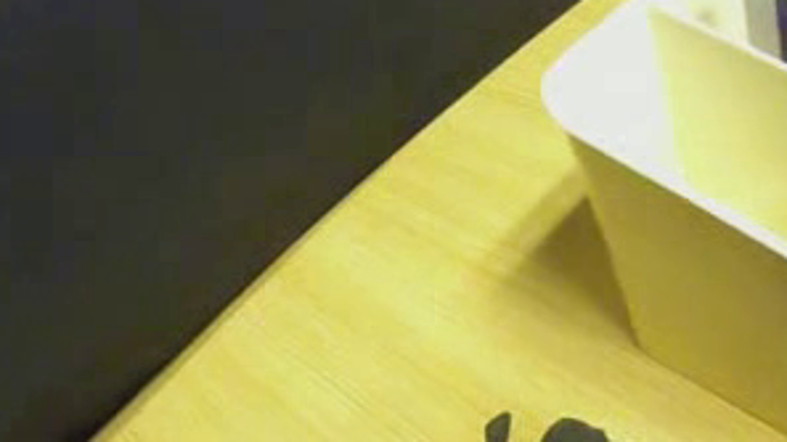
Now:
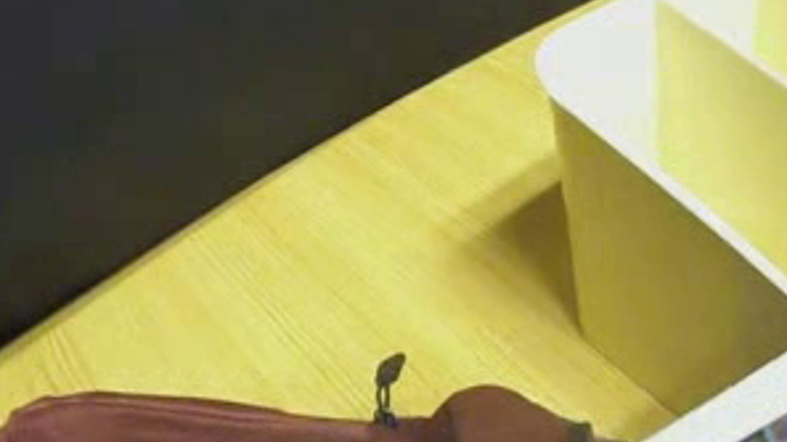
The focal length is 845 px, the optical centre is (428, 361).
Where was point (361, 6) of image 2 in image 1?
[352, 58]
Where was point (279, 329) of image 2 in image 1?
[341, 394]
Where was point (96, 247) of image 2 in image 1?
[146, 340]
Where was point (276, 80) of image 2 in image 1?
[286, 147]
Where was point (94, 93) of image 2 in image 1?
[110, 195]
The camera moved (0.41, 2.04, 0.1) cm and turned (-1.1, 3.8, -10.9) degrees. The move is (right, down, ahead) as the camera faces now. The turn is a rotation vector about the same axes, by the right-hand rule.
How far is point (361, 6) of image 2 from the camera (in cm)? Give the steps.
In image 1: (352, 58)
Lens distortion: too large to triangulate
Depth ~ 48.5 cm
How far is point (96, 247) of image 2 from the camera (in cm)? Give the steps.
In image 1: (146, 340)
Lens distortion: too large to triangulate
Depth ~ 51.3 cm
